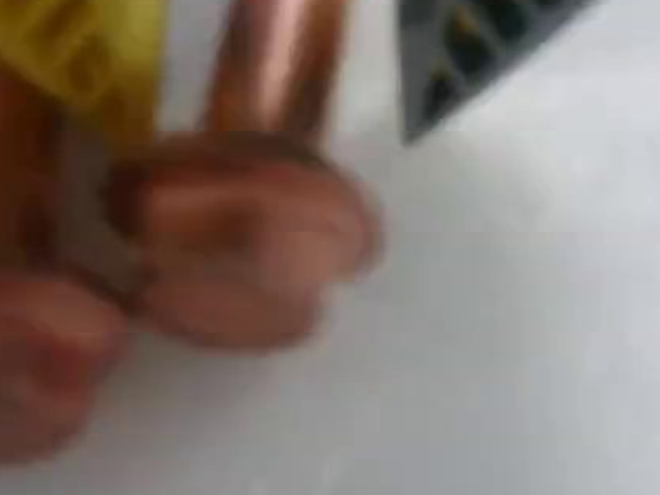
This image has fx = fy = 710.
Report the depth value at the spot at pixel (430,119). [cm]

Maybe 9.1 cm.

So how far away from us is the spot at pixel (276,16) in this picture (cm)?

9.2 cm or so.

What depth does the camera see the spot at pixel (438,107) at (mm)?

I'd estimate 89 mm.

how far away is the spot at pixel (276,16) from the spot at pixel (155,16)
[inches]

Around 0.6 in, point to point.

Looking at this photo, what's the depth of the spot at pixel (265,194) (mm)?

Around 82 mm.

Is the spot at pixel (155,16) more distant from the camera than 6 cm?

Yep.

